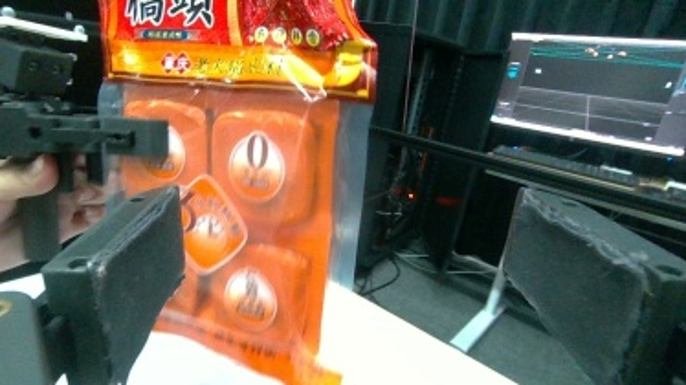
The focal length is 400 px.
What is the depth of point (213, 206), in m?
0.235
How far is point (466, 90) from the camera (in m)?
1.883
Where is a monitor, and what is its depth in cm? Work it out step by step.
Pixel: (595, 88)
Opposite edges: (591, 142), (597, 37)
Span in pixels = √((597 − 591)² + (142 − 37)²) = 105 px
Actual span ≈ 35.7 cm
Distance = focal length × actual span ÷ span in pixels = 400 × 35.7 ÷ 105 = 136.0 cm
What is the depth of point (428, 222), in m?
2.168
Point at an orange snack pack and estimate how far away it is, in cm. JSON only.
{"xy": [241, 52], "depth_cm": 22.1}
